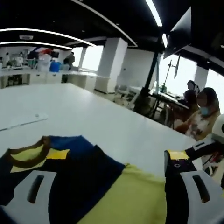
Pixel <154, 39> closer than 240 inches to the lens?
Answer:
Yes.
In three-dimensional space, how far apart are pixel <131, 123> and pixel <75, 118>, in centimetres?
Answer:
Approximately 24.7 centimetres.
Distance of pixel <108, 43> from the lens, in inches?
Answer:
Approximately 150.7 inches.
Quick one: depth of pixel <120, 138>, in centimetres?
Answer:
Approximately 32.2 centimetres.
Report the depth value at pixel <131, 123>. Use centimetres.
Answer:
Approximately 44.6 centimetres.
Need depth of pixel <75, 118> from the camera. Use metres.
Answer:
Approximately 0.368 metres.
